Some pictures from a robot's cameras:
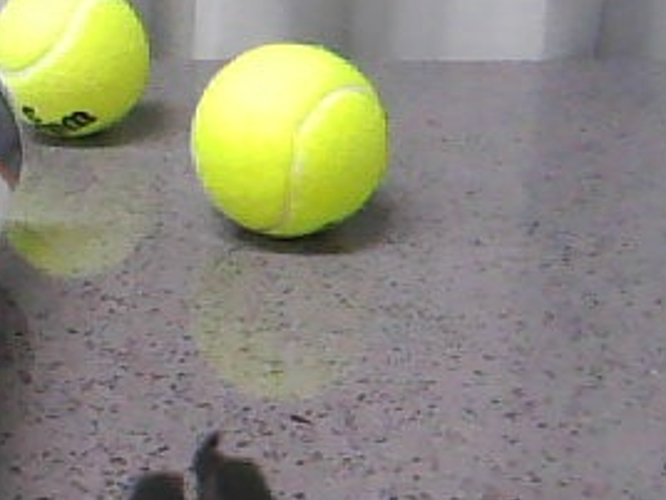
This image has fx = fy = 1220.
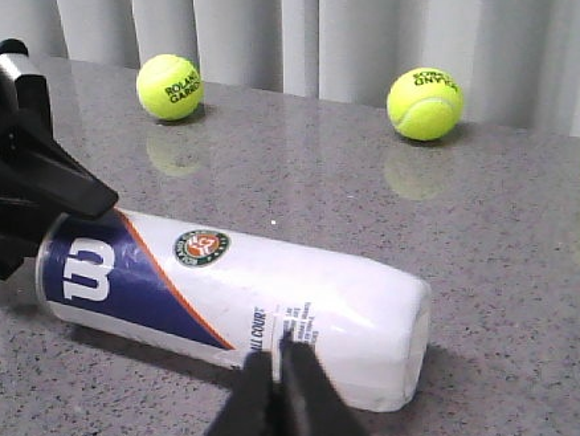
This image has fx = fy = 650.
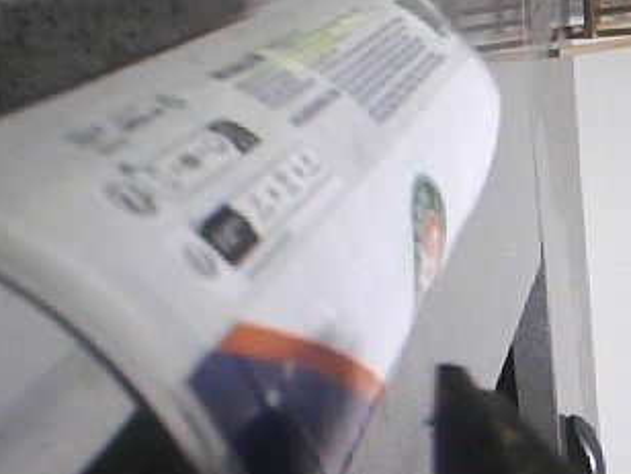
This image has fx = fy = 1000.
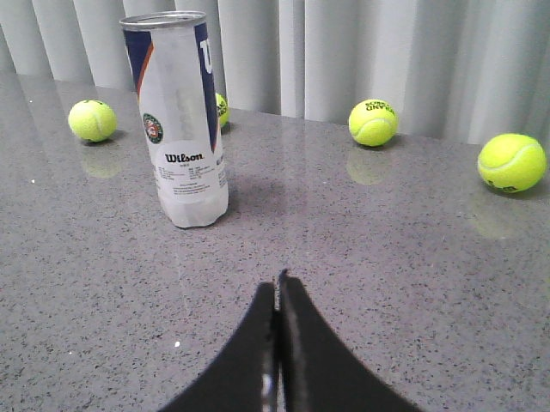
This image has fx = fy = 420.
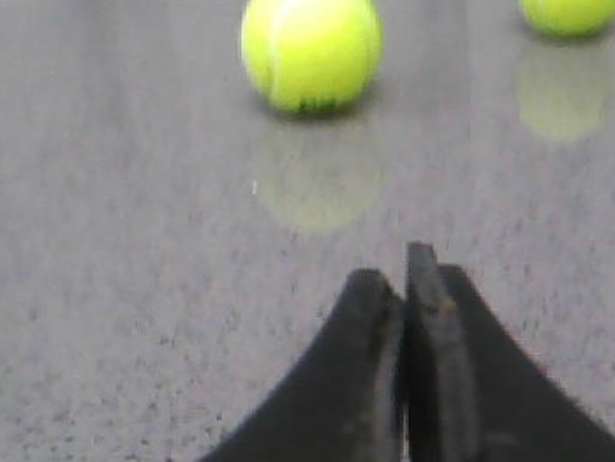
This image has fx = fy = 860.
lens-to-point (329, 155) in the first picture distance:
411 millimeters
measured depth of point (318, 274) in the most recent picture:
307 millimeters
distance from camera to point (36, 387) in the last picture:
272 millimeters
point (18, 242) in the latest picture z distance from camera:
351 millimeters
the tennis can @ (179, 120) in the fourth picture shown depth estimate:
385 millimeters
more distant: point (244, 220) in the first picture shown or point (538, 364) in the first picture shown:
point (244, 220) in the first picture shown
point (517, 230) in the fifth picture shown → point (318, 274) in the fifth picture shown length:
76 millimeters
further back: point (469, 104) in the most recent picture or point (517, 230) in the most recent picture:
point (469, 104) in the most recent picture
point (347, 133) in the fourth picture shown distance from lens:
685 millimeters
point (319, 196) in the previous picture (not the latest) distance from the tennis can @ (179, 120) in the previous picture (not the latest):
202 millimeters
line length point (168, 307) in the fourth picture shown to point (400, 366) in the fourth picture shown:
188 millimeters
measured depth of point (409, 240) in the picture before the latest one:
427 millimeters
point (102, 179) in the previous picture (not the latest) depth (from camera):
574 millimeters
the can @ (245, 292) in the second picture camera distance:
323 millimeters
